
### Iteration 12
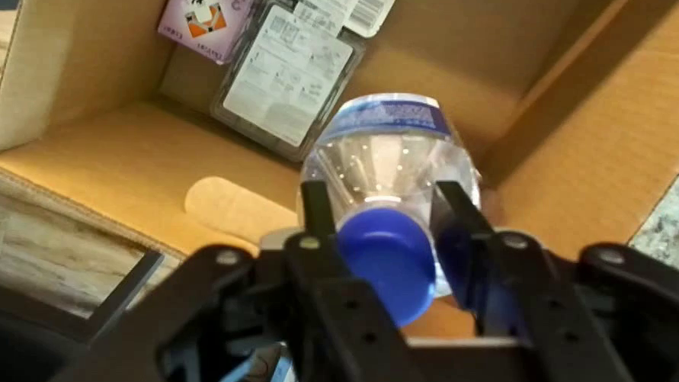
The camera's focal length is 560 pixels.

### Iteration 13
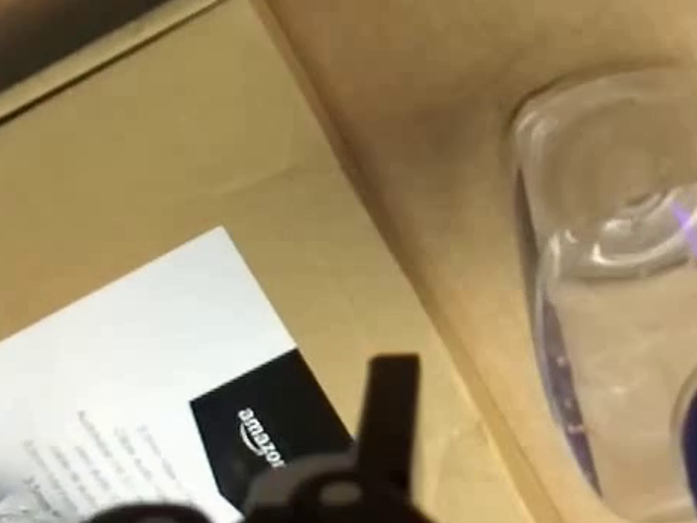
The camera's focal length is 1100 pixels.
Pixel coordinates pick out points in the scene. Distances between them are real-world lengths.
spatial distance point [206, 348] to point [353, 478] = 189 mm
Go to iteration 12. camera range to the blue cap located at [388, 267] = 161 mm
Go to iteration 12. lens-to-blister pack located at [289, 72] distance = 489 mm
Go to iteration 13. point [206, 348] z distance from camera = 307 mm
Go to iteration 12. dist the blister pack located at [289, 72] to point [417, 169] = 322 mm
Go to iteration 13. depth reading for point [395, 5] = 304 mm
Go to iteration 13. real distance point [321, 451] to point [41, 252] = 92 mm
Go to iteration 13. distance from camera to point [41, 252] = 304 mm
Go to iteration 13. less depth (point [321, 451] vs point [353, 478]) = point [353, 478]
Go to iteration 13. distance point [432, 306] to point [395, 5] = 84 mm
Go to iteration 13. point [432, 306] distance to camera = 314 mm
